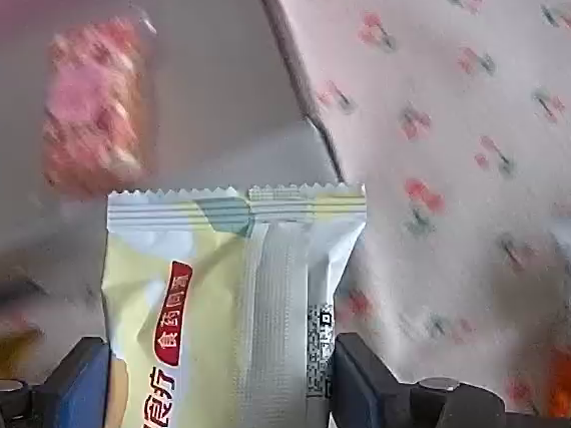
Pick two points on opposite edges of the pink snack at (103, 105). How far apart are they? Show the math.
Actual size ≈ 4.0 cm
Edge pixels: (45, 104), (151, 107)
Size in pixels = √((151 - 45)² + (107 - 104)²) = 106 px
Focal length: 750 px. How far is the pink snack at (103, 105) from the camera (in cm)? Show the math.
Distance = focal length · actual size / size in pixels = 750 · 4.0 / 106 = 28.3 cm
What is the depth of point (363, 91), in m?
0.266
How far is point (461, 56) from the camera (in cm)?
25.9
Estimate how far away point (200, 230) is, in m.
0.140
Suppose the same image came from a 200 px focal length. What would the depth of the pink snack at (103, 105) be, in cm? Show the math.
Distance = focal length · actual size / size in pixels = 200 · 4.0 / 106 = 7.5 cm
